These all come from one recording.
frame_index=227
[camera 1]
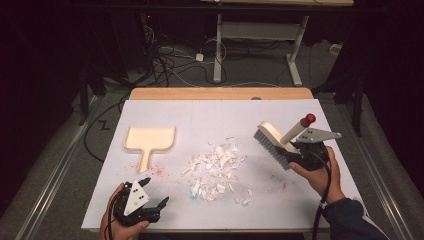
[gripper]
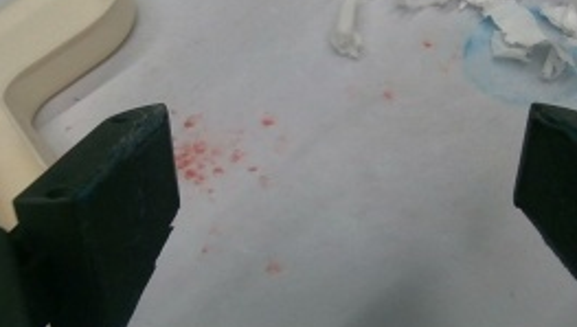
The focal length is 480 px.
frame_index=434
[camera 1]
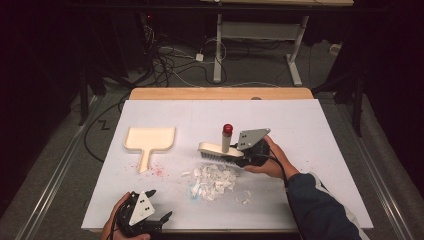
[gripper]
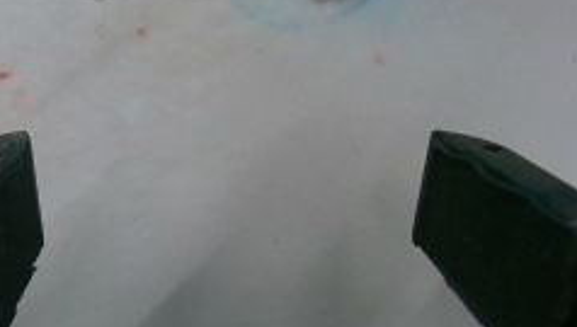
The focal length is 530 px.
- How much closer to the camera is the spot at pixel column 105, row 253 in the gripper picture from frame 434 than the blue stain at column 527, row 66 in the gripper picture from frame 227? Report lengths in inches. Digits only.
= 1.7
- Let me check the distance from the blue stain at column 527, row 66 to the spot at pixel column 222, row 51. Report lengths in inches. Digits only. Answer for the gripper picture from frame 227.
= 4.9
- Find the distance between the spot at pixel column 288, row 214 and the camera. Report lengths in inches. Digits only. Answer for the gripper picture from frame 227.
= 6.1
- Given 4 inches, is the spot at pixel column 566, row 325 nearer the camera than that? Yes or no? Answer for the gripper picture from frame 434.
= yes
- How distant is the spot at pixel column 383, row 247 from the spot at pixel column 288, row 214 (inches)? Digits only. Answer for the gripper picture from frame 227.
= 1.3
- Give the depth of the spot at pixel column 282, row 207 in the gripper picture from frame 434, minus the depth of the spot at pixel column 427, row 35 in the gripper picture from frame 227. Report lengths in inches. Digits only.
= -2.2
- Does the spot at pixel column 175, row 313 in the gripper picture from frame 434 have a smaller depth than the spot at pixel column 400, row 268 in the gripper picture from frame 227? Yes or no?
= yes
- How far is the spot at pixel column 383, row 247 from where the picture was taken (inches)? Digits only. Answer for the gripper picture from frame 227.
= 5.6
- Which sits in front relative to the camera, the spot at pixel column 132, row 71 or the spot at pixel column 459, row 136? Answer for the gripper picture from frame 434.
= spot at pixel column 459, row 136
